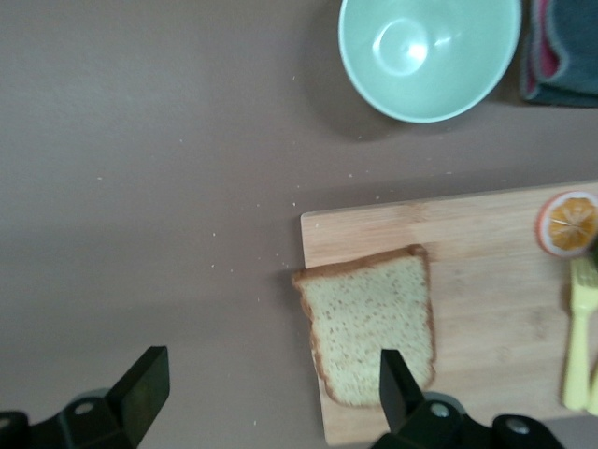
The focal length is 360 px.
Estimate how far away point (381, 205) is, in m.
0.32
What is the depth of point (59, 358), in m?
0.34
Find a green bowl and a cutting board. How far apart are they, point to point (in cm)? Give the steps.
Green bowl: pixel (422, 60), depth: about 28.1 cm
Cutting board: pixel (499, 294), depth: about 32.9 cm
Gap across the image: about 21.1 cm
Depth gap = 32.9 - 28.1 = 4.8 cm
Straight-line distance = sqrt(gap across the image^2 + depth gap^2) = sqrt(21.1^2 + 4.8^2) = 21.6 cm
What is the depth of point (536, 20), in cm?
27.3
